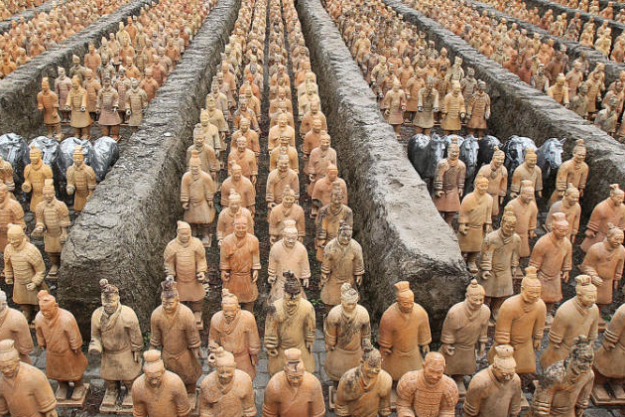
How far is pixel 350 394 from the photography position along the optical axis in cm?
355

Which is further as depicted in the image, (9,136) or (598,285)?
(9,136)

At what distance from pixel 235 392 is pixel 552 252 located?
3.12 metres

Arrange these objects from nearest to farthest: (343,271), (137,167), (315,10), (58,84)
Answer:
(343,271)
(137,167)
(58,84)
(315,10)

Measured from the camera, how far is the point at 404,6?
55.2 feet

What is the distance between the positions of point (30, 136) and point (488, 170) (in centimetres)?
775

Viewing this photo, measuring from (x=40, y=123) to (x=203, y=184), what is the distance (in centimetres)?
572

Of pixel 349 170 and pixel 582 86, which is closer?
pixel 349 170

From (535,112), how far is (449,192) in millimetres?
2847

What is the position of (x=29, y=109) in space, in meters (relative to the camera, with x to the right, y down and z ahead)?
(-5.01, -1.75, 9.49)

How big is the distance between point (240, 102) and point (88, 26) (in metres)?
7.93

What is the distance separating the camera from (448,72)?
10.2 m

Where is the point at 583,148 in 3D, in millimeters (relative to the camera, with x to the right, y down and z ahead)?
(2970, -666, 6258)

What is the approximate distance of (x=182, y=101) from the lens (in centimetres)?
829

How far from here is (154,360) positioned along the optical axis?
3319 millimetres

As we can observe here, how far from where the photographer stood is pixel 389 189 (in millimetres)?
5860

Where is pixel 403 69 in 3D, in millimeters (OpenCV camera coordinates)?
(1625, -2505, 10047)

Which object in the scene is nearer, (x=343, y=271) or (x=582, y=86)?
(x=343, y=271)

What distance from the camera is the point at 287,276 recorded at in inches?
159

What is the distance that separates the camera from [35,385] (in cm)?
350

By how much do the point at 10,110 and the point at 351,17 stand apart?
927 centimetres

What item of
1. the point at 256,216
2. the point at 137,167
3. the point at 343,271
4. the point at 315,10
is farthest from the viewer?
the point at 315,10

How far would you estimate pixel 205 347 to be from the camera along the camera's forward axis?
16.3ft
